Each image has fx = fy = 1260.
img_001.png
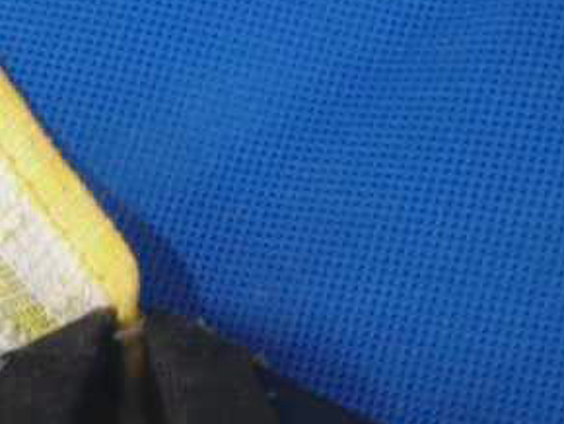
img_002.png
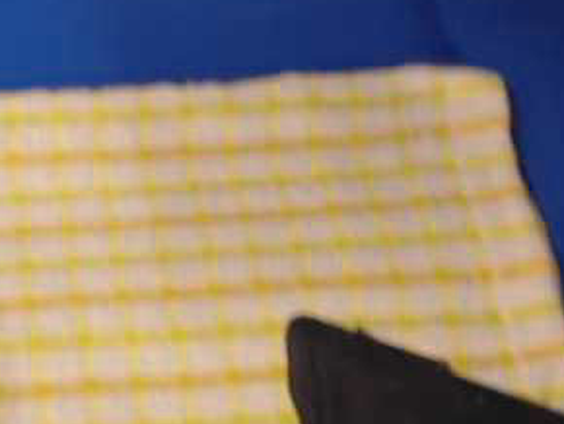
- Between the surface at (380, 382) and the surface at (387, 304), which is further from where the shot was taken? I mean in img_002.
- the surface at (387, 304)
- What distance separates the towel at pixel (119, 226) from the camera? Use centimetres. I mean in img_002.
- 38.5cm
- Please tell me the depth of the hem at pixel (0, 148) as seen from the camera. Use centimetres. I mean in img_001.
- 17.2cm
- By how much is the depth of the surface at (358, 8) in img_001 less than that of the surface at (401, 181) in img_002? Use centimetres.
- 22.6cm
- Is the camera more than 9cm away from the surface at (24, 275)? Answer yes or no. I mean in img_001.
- yes
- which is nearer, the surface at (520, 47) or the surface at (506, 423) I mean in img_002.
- the surface at (506, 423)
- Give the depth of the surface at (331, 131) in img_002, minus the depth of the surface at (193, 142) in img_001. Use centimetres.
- 24.2cm
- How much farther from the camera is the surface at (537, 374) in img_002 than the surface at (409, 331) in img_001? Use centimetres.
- 20.5cm
